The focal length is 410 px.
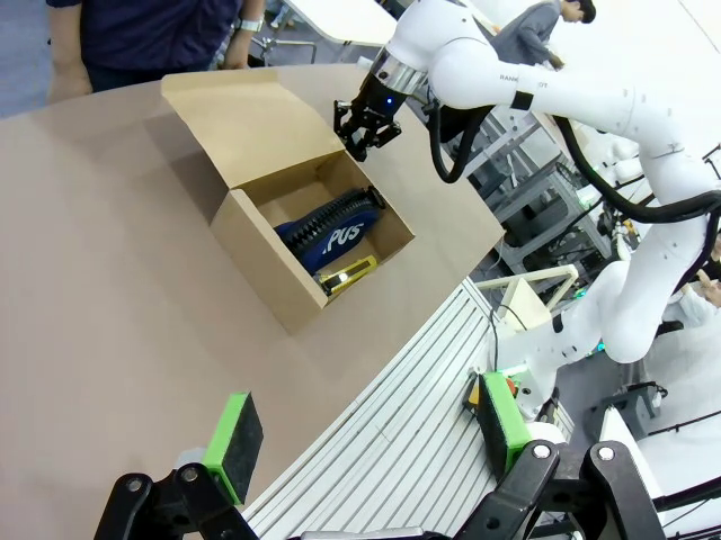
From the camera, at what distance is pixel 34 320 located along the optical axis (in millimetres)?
333

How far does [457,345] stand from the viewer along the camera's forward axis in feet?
2.98

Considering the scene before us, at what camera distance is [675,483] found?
1.69 m

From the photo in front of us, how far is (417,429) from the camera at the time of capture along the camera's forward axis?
2.414ft

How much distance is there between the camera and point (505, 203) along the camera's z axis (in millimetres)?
2550

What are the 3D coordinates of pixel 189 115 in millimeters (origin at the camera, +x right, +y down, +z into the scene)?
(-223, -211, 476)

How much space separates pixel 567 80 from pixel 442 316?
1.940 feet

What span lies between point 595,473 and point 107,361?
0.43 metres

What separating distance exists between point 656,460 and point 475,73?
2.77 m

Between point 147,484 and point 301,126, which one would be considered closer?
point 147,484

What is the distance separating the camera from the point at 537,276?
1.40 metres

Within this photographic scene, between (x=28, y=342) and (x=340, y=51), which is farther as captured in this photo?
(x=340, y=51)

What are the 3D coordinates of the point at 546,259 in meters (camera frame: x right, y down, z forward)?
(1.240, -0.112, 2.531)

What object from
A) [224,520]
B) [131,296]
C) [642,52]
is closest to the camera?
[224,520]

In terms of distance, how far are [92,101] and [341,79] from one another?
0.59 m

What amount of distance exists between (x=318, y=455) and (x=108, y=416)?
34.8cm

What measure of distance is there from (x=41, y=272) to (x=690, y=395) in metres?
3.54

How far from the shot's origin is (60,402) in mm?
318

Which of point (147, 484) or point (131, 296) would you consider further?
point (131, 296)

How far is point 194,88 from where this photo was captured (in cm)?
50.9

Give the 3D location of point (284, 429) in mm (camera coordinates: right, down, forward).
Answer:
(-90, 181, 455)

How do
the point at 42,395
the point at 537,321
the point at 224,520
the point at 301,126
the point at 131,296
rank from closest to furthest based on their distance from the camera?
the point at 224,520 < the point at 42,395 < the point at 131,296 < the point at 301,126 < the point at 537,321

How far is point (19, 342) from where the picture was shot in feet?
1.02
